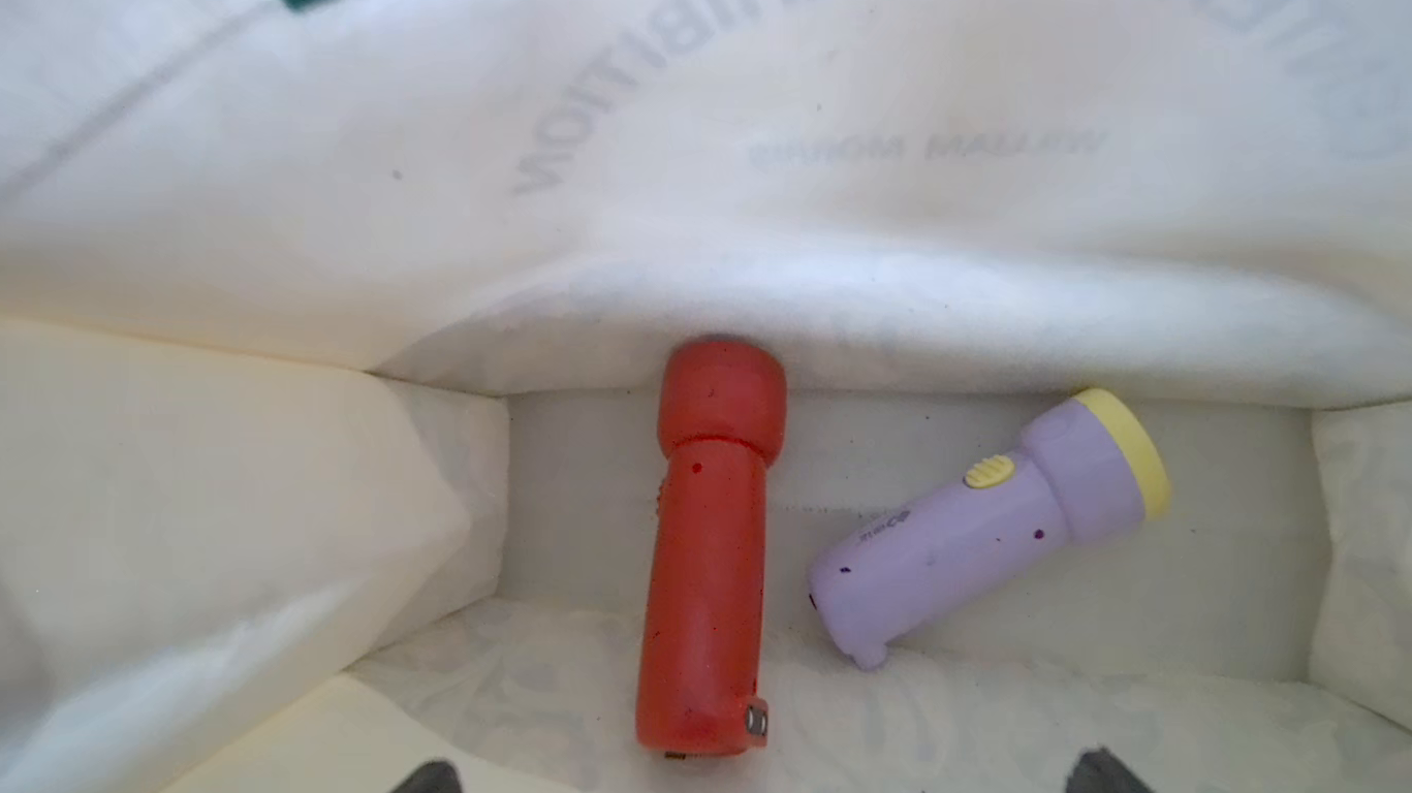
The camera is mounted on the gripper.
Q: distance camera the red flashlight
Use inches. Tell me briefly.
A: The red flashlight sits about 8.4 in away.
Q: Edge to edge, how wide is the red flashlight in inches? Tell me briefly.
A: The red flashlight: about 1.4 in.
